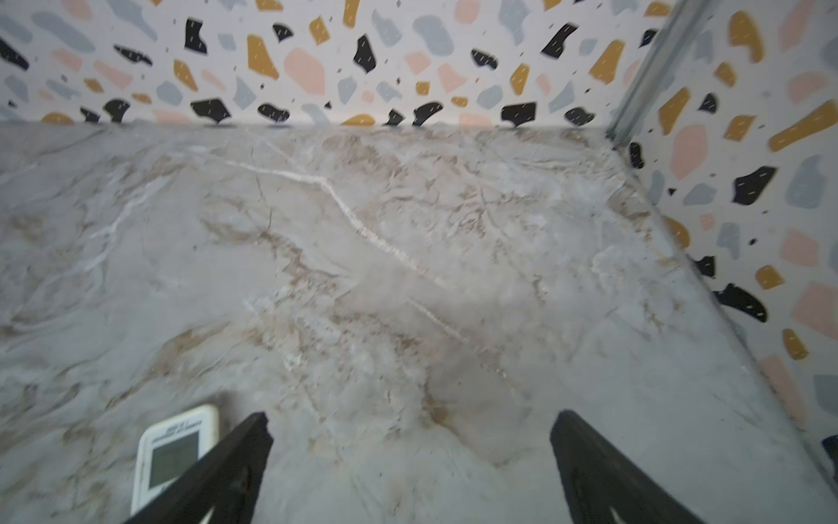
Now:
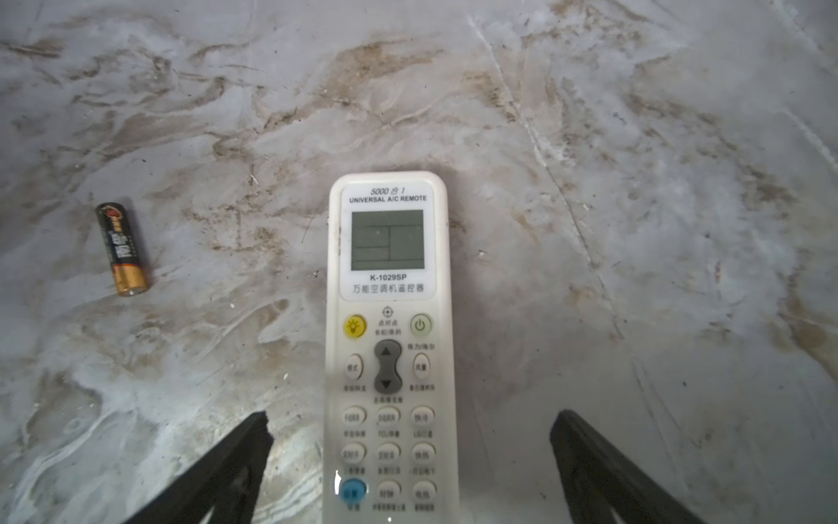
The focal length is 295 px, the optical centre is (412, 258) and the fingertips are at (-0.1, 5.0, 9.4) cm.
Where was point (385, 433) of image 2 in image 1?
out of view
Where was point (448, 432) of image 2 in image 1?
out of view
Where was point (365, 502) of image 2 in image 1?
out of view
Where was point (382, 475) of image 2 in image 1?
out of view
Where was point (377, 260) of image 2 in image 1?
[168, 475]
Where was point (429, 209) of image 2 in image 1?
[203, 428]
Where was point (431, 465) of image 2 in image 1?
out of view
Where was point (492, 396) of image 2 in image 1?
out of view
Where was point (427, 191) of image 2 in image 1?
[202, 417]
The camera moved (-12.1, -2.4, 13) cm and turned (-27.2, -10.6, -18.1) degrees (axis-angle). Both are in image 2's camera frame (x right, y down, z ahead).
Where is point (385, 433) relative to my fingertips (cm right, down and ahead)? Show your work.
Match in image 1: out of view, so can't triangulate
Depth by eye: about 11.3 cm
Right of the camera: about -1.0 cm
Down from the camera: about 6.3 cm
Offset = (right, down, depth) - fingertips = (-1.0, 6.3, 11.3) - (-0.1, 5.0, 9.4) = (-0.9, 1.3, 1.9) cm
Between the fingers? no
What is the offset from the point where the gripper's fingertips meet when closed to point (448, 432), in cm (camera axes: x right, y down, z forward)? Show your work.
Match in image 1: out of view, so can't triangulate
Depth by eye: about 11.1 cm
Right of the camera: about 1.4 cm
Down from the camera: about 6.1 cm
Offset = (right, down, depth) - fingertips = (1.4, 6.1, 11.1) - (-0.1, 5.0, 9.4) = (1.5, 1.1, 1.7) cm
Between the fingers? maybe
